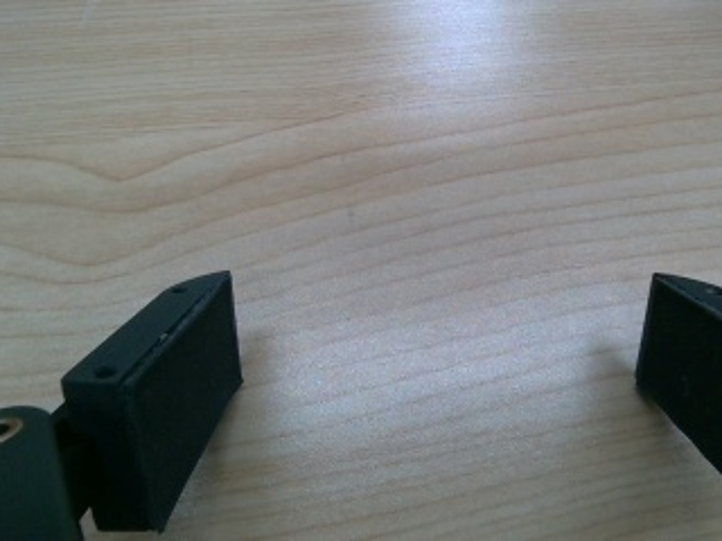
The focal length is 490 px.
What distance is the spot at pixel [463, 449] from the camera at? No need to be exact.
0.09 m
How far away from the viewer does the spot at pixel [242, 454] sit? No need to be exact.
0.10 m
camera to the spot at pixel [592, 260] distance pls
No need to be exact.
0.11 m
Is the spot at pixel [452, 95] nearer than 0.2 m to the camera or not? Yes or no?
Yes
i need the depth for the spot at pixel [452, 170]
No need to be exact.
0.13 m
